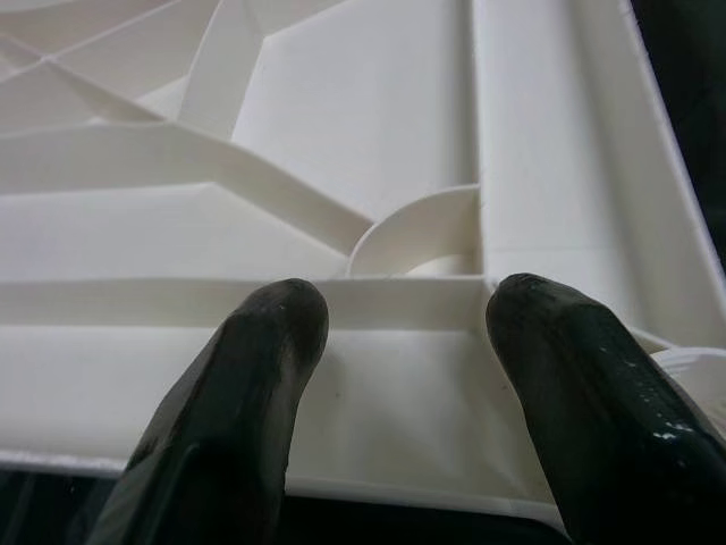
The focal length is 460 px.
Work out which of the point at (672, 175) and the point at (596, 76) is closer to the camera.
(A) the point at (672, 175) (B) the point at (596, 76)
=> (A) the point at (672, 175)
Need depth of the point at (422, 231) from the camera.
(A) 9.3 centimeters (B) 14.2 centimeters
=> (B) 14.2 centimeters
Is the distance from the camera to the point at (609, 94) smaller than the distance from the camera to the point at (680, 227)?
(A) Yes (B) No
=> (B) No
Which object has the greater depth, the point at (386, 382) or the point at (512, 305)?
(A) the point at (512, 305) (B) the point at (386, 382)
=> (B) the point at (386, 382)
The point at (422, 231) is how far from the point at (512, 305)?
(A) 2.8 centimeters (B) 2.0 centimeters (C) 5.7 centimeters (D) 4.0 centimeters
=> (C) 5.7 centimeters
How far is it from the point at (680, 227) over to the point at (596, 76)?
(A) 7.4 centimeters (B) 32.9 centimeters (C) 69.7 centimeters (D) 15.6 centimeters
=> (A) 7.4 centimeters
